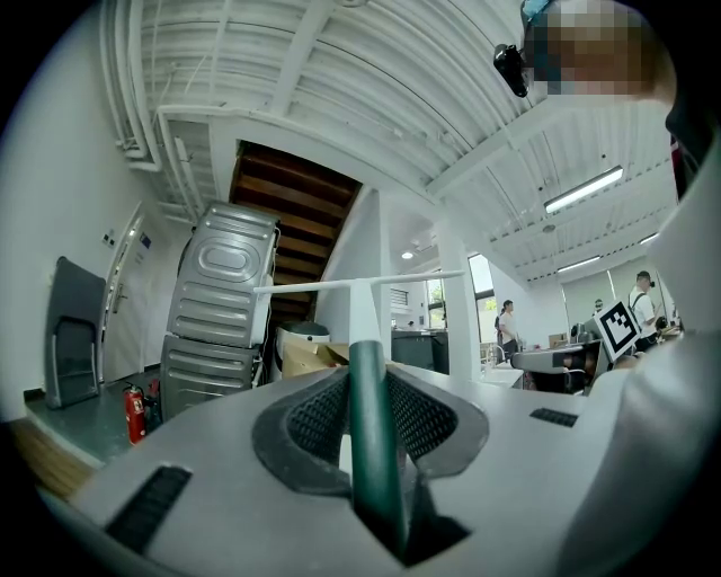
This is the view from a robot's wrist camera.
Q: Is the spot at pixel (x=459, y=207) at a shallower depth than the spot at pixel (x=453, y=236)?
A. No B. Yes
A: A
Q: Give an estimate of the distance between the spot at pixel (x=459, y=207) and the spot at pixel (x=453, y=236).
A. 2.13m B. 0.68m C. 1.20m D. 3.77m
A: B
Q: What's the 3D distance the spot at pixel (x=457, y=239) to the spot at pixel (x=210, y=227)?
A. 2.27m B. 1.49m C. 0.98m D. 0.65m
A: A
